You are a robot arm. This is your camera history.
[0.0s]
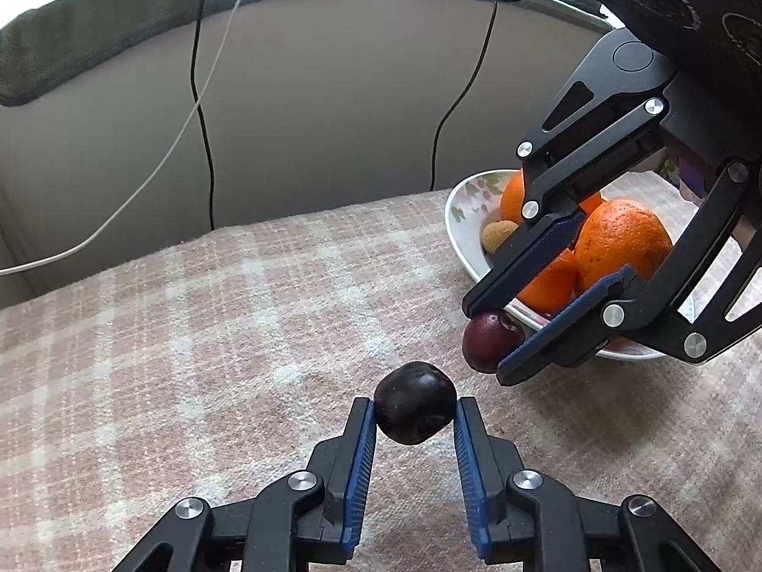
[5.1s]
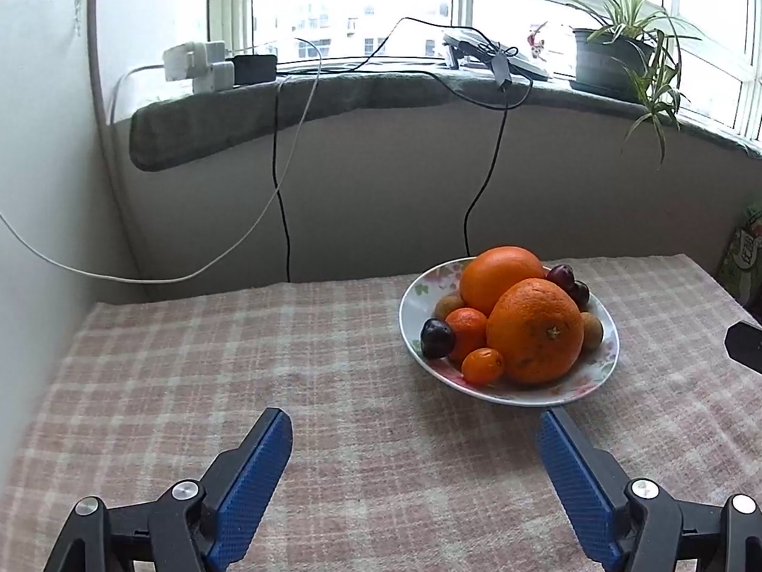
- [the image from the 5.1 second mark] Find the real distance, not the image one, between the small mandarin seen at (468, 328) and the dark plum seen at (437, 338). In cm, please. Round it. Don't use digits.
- three centimetres
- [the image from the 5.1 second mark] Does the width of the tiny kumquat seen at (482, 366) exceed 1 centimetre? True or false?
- true
